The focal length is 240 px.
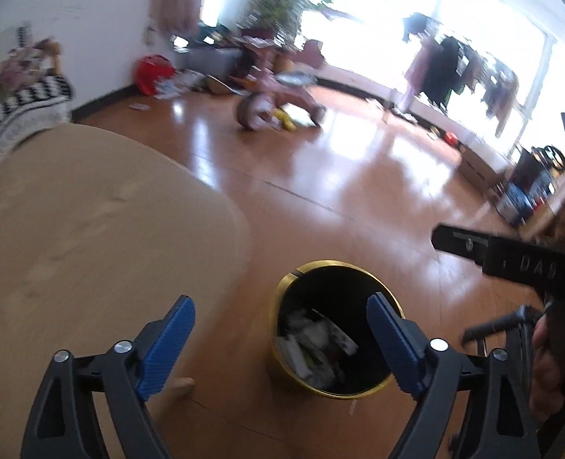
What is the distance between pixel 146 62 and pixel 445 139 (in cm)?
329.3

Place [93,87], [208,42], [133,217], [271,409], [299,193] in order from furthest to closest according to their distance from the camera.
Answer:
[208,42]
[93,87]
[299,193]
[271,409]
[133,217]

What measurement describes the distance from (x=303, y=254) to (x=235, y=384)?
44.6 centimetres

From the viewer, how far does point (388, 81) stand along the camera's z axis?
92.25 inches

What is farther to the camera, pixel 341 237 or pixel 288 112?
pixel 288 112

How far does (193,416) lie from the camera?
15.34 inches

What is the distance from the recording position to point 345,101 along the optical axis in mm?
2304

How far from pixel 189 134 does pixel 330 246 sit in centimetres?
95.2

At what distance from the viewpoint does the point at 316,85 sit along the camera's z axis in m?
2.55

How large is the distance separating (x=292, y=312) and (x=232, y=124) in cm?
118.6

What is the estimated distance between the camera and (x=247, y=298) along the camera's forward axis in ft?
2.06

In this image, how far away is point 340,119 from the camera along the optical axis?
178.6 cm

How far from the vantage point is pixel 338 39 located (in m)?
2.17

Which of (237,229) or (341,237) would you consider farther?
(341,237)

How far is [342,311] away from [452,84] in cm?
226.0

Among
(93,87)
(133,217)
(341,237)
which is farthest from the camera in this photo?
(93,87)

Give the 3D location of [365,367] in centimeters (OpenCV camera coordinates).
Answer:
(17.2, 28.4, 42.3)

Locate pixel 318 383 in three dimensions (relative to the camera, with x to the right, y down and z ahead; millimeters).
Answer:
(76, 322, 430)

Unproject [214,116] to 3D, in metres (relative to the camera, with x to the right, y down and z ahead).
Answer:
(-0.427, -0.721, 1.387)

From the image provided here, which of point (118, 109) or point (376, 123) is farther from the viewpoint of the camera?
point (376, 123)

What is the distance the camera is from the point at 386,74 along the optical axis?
229.6cm

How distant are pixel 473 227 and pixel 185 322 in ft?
5.34

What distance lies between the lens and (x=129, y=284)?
0.479ft
